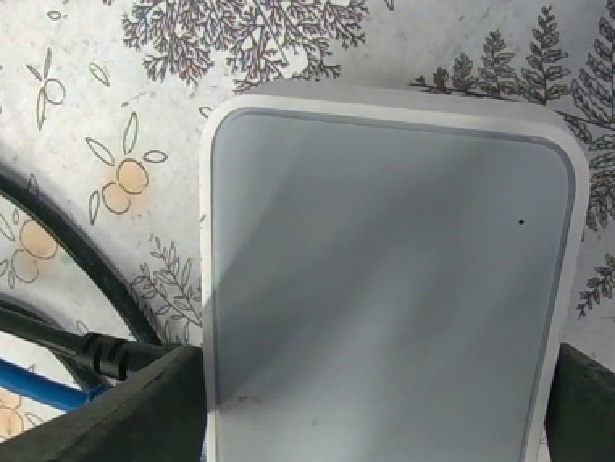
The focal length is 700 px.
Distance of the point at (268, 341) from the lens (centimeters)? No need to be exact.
In this image, the depth of the point at (268, 341) is roughly 14 cm.
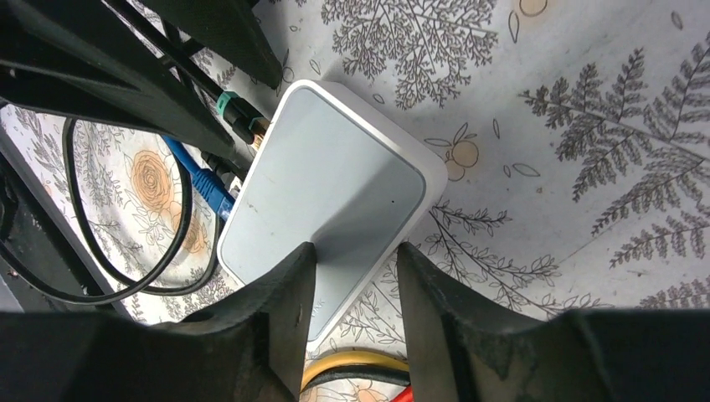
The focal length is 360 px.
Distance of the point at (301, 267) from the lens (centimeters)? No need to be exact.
In this image, the depth of the point at (301, 267) is roughly 11 cm.
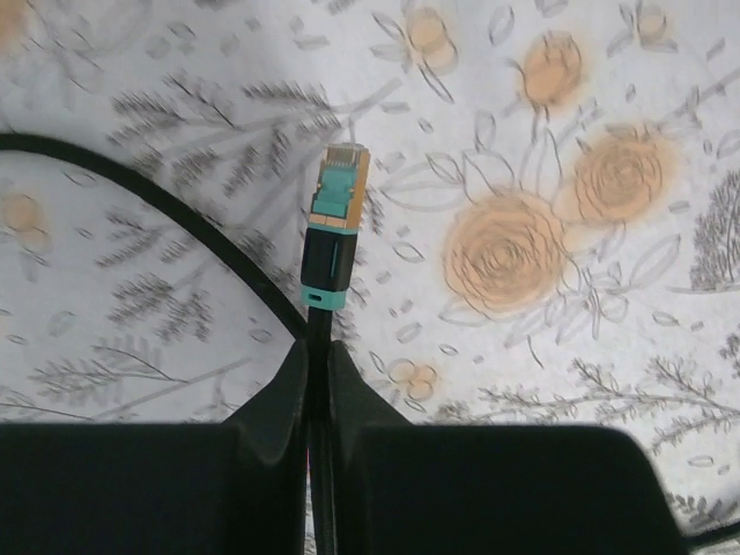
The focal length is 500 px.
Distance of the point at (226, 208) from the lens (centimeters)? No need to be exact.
In this image, the depth of the point at (226, 208) is roughly 15 cm.
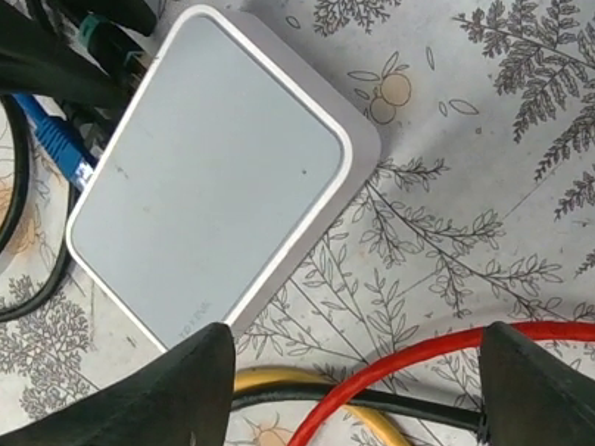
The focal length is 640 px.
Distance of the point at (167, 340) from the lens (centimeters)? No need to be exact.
In this image, the depth of the point at (167, 340) is roughly 22 cm.
